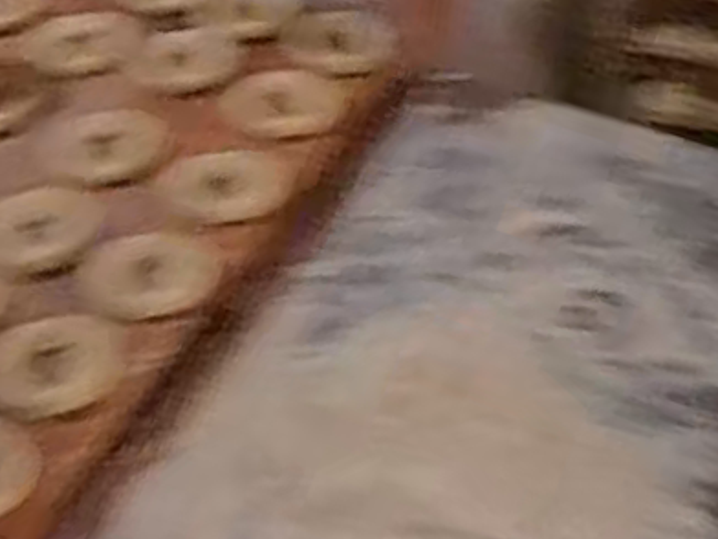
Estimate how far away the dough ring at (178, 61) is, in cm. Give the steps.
Opposite edges: (127, 68), (242, 61)
Physical size ≈ 10.4 cm
Size in pixels = sqrt((242 - 127)^2 + (68 - 61)^2) = 115 px
Focal length ≈ 1090 px
Depth = focal length * physical size / size in pixels = 1090 * 10.4 / 115 = 98.6 cm
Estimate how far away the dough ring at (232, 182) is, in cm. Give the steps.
Opposite edges: (154, 191), (294, 172)
Physical size ≈ 11.2 cm
Size in pixels = sqrt((294 - 154)^2 + (191 - 172)^2) = 141 px
Depth = focal length * physical size / size in pixels = 1090 * 11.2 / 141 = 86.6 cm
